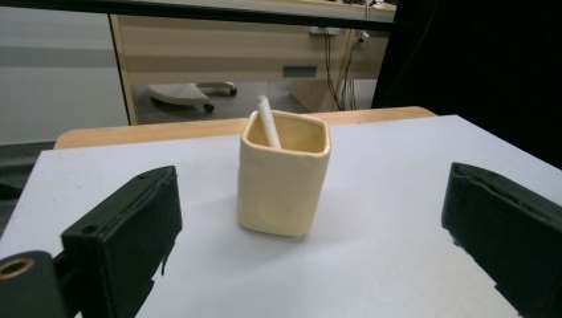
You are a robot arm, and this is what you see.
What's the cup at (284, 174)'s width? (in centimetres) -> About 7.7 centimetres, judging by the image.
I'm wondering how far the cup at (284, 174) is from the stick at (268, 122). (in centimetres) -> The distance is about 6.4 centimetres.
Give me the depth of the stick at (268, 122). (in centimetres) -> Close to 29.2 centimetres.
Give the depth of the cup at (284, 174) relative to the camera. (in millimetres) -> Its depth is about 255 millimetres.
